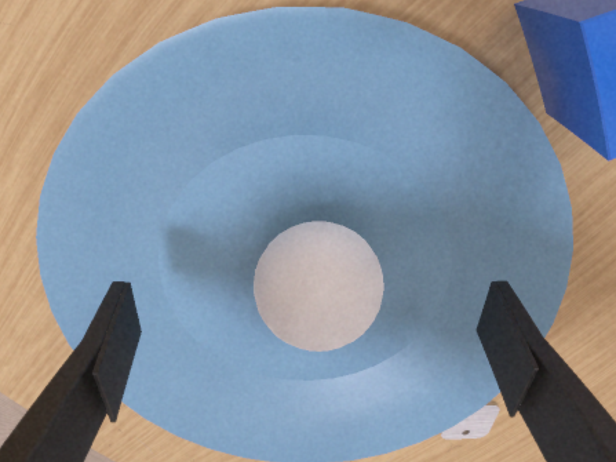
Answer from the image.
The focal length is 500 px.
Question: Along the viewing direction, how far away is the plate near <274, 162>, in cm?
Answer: 15.4 centimetres.

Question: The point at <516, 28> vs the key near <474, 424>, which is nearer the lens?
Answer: The point at <516, 28>.

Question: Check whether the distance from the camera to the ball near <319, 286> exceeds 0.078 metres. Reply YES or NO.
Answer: YES.

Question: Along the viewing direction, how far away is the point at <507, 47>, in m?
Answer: 0.139 metres.

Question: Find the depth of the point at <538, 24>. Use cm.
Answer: 12.2 centimetres.

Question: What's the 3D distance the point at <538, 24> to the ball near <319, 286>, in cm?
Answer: 9.5 centimetres.

